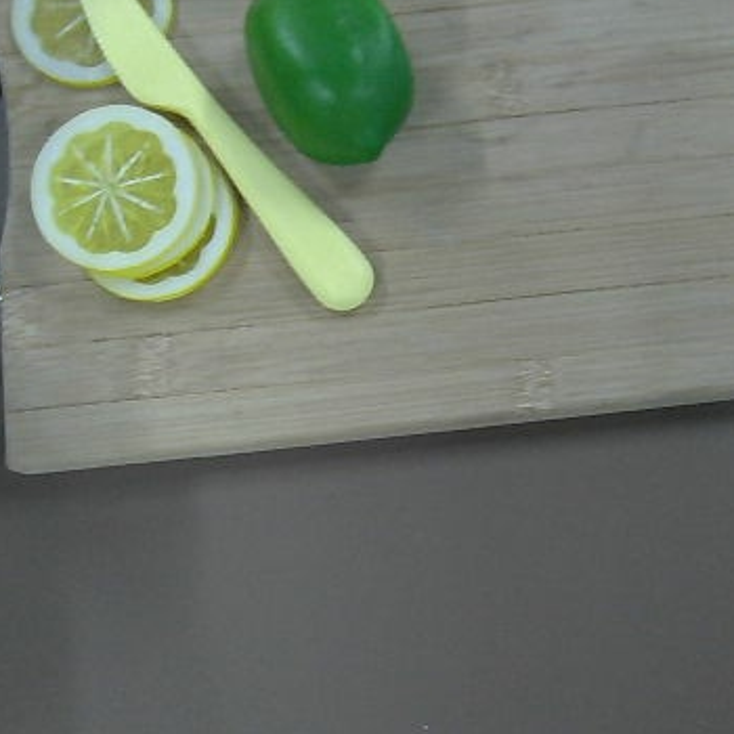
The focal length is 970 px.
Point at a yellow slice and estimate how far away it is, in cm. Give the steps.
Position in the image: (122, 185)
Edge pixels: (32, 190), (210, 190)
Span in the image = 210 − 32 = 178 px
True span ≈ 6.1 cm
Depth = focal length × true span ÷ span in the image = 970 × 6.1 ÷ 178 = 33.2 cm
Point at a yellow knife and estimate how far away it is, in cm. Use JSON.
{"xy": [158, 78], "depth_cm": 34.6}
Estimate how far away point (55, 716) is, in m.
0.340
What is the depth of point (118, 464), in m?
0.353
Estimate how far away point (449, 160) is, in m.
0.351
